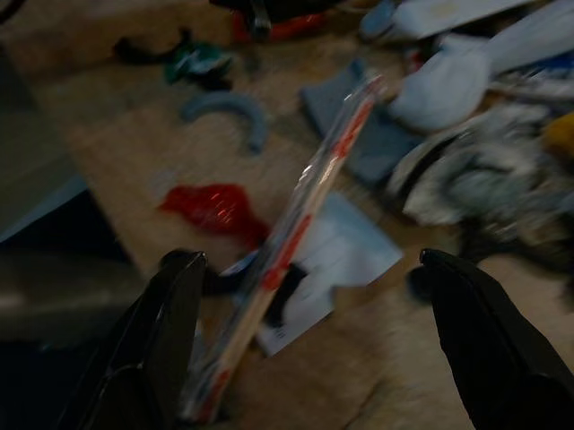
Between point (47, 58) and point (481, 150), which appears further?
point (47, 58)

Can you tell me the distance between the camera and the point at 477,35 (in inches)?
9.13

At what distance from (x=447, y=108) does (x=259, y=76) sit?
12.7 cm

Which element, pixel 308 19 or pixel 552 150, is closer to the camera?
pixel 552 150

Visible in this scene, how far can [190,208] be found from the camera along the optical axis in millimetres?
211

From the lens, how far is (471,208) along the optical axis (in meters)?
0.18

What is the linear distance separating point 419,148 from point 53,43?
0.30 metres

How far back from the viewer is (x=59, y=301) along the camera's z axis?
37.6cm

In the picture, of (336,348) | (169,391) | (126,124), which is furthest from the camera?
(126,124)

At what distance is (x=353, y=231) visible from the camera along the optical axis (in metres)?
0.20

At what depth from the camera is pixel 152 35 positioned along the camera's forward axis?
0.29m

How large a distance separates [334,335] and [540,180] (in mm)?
131

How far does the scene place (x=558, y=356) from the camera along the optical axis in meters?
0.07

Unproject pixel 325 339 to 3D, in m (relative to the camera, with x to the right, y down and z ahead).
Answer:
(0.019, 0.064, 0.180)

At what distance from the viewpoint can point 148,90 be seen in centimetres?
25.8

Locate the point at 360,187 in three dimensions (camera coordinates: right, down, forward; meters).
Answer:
(0.045, -0.014, 0.221)

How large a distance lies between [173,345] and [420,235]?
16.0cm

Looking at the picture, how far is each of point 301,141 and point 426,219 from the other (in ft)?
0.28

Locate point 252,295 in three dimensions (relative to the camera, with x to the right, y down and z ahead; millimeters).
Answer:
(-15, 38, 166)

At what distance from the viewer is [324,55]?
0.834 ft

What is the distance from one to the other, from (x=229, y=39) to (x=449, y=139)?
0.589 ft

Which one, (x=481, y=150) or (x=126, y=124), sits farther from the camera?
(x=126, y=124)

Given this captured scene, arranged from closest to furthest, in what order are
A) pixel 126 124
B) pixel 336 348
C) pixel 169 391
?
pixel 169 391 → pixel 336 348 → pixel 126 124
